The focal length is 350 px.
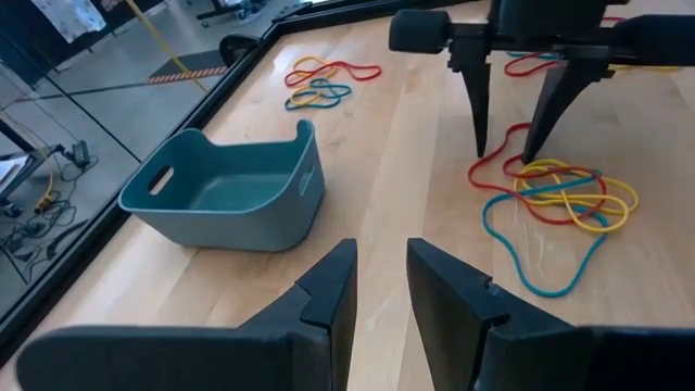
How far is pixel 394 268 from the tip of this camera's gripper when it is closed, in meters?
0.132

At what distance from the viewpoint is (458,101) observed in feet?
1.145

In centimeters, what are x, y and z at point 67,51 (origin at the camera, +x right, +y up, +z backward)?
(-328.2, 171.6, -404.5)

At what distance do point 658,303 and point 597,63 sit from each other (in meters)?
0.148

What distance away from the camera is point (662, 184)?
0.228 m

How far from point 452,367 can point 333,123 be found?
33.2 centimetres

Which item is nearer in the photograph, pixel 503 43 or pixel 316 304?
pixel 316 304

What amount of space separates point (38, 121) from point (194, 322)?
3.801 meters

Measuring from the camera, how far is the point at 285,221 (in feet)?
0.804

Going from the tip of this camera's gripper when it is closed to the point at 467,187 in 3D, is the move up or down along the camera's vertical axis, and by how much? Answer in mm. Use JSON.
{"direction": "up", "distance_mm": 28}

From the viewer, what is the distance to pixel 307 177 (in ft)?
0.869

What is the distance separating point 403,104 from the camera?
0.370 meters

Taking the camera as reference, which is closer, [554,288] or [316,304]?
[316,304]

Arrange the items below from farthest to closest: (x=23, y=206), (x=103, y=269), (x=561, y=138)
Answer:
(x=23, y=206) → (x=103, y=269) → (x=561, y=138)

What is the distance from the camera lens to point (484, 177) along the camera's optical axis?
27.2cm

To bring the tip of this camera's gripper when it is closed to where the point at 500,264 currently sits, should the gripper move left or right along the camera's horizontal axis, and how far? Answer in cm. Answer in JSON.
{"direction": "right", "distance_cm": 8.4}

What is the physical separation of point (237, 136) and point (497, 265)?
1.058 feet

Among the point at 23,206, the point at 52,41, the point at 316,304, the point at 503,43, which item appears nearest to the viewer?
the point at 316,304

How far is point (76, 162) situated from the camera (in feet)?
7.997

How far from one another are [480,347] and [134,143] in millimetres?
2954

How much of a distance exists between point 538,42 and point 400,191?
140 millimetres

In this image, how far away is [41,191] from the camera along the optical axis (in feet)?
7.412

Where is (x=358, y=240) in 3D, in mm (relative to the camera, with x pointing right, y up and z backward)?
(6, -31, -262)

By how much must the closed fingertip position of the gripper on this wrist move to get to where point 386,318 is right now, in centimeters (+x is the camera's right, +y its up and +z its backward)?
(1.2, -5.4, -10.5)

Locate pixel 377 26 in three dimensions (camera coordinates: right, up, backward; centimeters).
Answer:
(4.2, 26.6, -53.9)

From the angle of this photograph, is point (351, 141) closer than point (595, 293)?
No

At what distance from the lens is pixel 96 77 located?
3.848 metres
